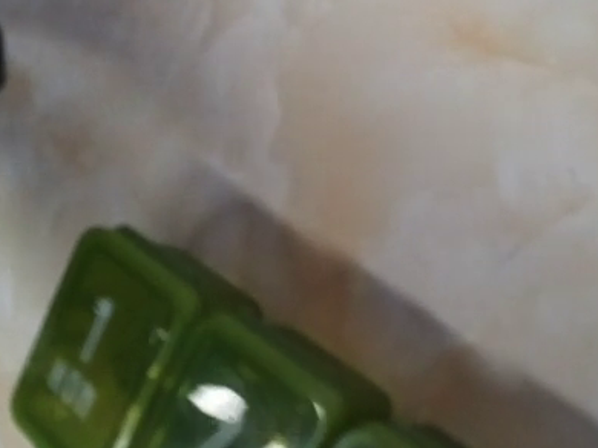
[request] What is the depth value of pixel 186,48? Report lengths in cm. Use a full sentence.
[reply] Pixel 186,48 has a depth from the camera of 16.0 cm.
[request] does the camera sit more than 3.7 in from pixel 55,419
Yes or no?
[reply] Yes
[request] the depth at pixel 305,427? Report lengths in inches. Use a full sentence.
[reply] Pixel 305,427 sits 4.1 in from the camera.
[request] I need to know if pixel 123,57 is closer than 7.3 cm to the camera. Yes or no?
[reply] No
